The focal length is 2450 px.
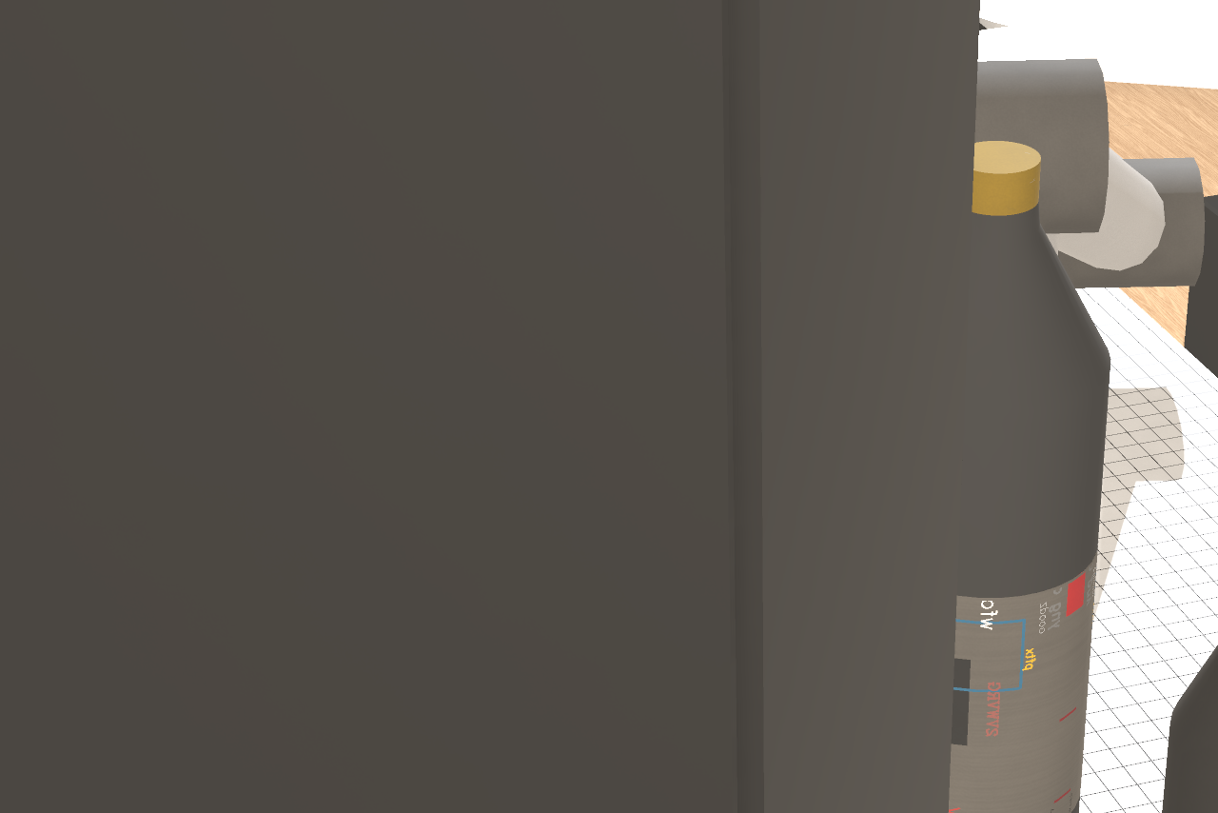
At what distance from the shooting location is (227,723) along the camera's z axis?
738 millimetres

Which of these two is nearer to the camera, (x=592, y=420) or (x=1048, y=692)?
(x=592, y=420)

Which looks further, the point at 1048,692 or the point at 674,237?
the point at 1048,692

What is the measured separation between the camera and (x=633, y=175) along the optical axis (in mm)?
586

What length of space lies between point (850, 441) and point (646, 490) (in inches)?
2.91

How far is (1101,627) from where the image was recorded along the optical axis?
1.155m

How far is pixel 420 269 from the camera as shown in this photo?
0.628m

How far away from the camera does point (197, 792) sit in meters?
0.759

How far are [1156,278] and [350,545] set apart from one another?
2.468 ft

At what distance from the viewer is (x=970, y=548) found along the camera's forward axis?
890 mm

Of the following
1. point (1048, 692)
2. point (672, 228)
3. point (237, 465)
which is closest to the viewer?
point (672, 228)

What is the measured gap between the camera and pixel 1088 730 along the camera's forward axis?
1.084m

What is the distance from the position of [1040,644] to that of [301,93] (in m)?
0.413

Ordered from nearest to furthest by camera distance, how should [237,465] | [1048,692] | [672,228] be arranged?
[672,228] < [237,465] < [1048,692]

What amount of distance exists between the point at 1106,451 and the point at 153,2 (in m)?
0.784

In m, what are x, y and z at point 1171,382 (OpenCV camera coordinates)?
(0.314, -0.014, 1.366)

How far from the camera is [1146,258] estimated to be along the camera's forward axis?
131.7 centimetres

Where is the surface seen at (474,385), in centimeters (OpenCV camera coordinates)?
(-3.5, -0.6, 63.7)

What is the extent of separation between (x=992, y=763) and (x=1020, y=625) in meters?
0.062

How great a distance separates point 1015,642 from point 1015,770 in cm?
6.0

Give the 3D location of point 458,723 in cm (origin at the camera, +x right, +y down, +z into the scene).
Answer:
(-4.3, 9.0, 69.5)

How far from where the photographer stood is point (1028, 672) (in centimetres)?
91.7
